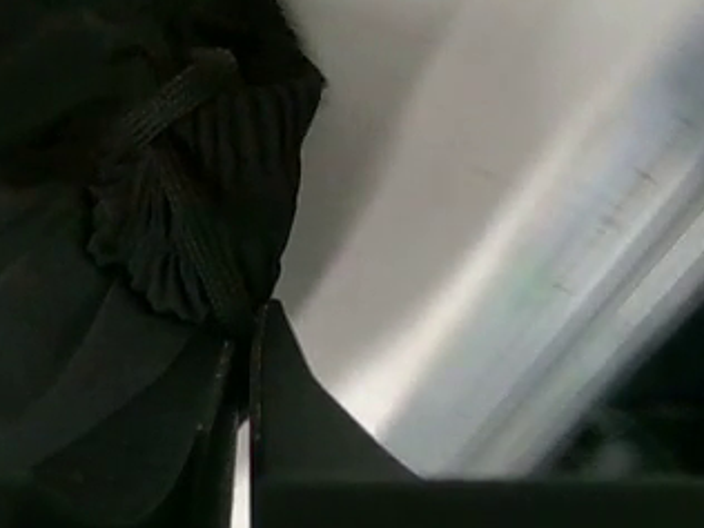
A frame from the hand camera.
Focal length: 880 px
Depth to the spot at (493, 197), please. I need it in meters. About 0.294 m.
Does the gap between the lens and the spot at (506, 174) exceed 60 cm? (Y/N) N.
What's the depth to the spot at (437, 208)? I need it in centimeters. About 29.9 cm.
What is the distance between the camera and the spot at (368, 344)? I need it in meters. About 0.329 m.
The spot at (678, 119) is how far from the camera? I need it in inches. About 11.6 in.
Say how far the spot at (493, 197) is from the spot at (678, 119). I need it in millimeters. About 66 mm.
